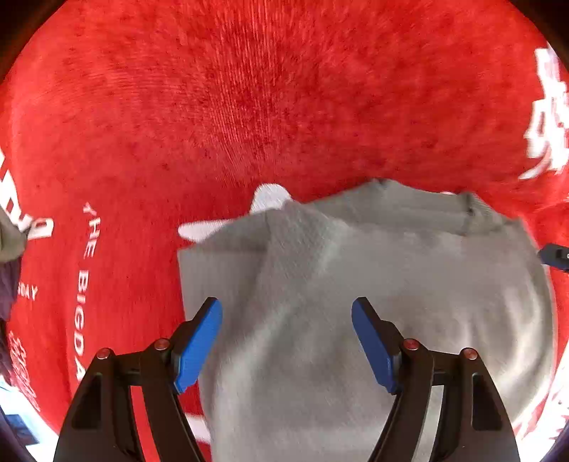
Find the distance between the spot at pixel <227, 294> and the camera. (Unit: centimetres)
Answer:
15.5 cm.
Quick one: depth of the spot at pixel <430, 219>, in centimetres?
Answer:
16.0 cm.
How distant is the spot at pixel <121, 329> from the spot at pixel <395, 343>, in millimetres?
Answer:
236 mm.
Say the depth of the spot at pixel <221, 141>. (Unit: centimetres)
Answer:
11.4 cm.
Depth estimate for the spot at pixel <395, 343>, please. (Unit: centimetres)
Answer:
7.1 cm.
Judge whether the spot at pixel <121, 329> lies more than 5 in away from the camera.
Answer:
Yes.
